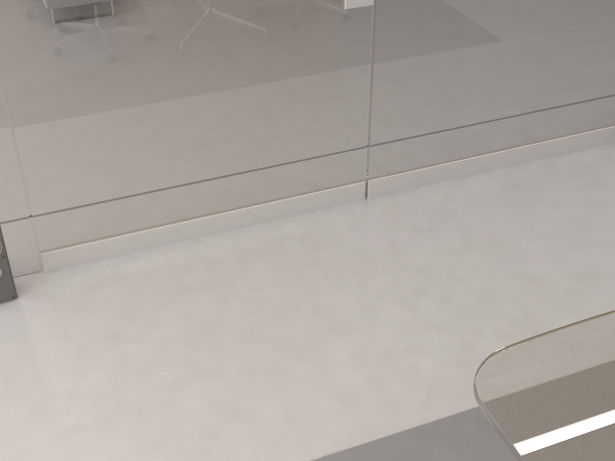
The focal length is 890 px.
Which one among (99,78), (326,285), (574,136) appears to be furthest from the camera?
(574,136)

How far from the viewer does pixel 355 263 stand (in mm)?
4335

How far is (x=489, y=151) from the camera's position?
16.4 feet

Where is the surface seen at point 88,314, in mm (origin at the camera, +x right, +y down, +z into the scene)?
(-989, 379, 4007)

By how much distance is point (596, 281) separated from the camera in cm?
422

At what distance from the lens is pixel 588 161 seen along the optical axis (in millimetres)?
5153

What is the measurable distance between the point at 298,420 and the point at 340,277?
3.10ft

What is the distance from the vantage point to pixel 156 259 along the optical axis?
436cm

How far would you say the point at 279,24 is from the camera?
407 centimetres

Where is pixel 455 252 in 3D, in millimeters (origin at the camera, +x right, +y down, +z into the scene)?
(731, 108, 4412)

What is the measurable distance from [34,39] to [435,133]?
2119 mm

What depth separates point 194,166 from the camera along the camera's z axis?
4.29m

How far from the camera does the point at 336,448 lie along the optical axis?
11.0 ft

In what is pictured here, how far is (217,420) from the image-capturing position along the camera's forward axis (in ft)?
11.4

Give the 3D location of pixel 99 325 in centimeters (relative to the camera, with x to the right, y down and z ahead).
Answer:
(-92, 42, 395)

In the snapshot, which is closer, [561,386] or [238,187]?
[561,386]

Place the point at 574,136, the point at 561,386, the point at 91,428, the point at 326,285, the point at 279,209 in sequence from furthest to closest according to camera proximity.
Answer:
the point at 574,136, the point at 279,209, the point at 326,285, the point at 91,428, the point at 561,386

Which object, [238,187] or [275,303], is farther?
[238,187]

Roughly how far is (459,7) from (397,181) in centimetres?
96

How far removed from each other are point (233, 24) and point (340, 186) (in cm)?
111

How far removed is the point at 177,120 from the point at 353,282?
3.65 ft

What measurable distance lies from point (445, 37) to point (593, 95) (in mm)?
1129

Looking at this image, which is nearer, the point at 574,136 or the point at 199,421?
the point at 199,421
